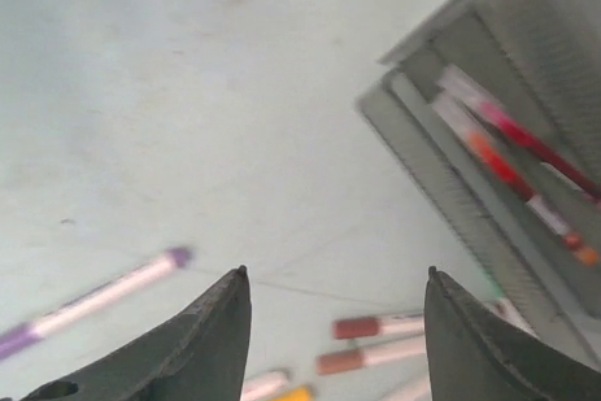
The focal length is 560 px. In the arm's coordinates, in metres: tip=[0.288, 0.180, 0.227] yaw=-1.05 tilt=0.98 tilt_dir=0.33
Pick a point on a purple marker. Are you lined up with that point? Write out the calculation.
Purple marker: at (30, 331)
Spot straight below the gripper: (248, 263)
Gap right in the picture ≈ -0.124 m
Gap up in the picture ≈ -0.039 m
Picture right, in the arm's axes = (cos(yaw), sin(yaw)) = (cos(-1.05), sin(-1.05)) = (0.498, -0.867)
Picture up, in the arm's axes = (-sin(yaw), cos(yaw)) = (0.867, 0.498)
Move = gap right * picture right + gap up * picture up = -0.124 * (0.498, -0.867) + (-0.039) * (0.867, 0.498) = (-0.096, 0.088) m
Target = tip + move = (0.288, 0.180) + (-0.096, 0.088) = (0.192, 0.268) m
Distance to move = sqrt((-0.096)^2 + 0.088^2) = 0.130 m
Lined up (within 0.02 m)? 0.130 >= 0.02, so no
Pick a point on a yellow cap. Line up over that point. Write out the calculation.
Yellow cap: at (295, 400)
Spot straight below the gripper: (248, 263)
Gap right in the picture ≈ 0.029 m
Gap up in the picture ≈ -0.086 m
Picture right, in the arm's axes = (cos(yaw), sin(yaw)) = (cos(-1.05), sin(-1.05)) = (0.498, -0.867)
Picture up, in the arm's axes = (-sin(yaw), cos(yaw)) = (0.867, 0.498)
Move = gap right * picture right + gap up * picture up = 0.029 * (0.498, -0.867) + (-0.086) * (0.867, 0.498) = (-0.060, -0.068) m
Target = tip + move = (0.288, 0.180) + (-0.060, -0.068) = (0.228, 0.112) m
Distance to move = sqrt((-0.060)^2 + (-0.068)^2) = 0.091 m
Lined up already (within 0.02 m)? 0.091 >= 0.02, so no
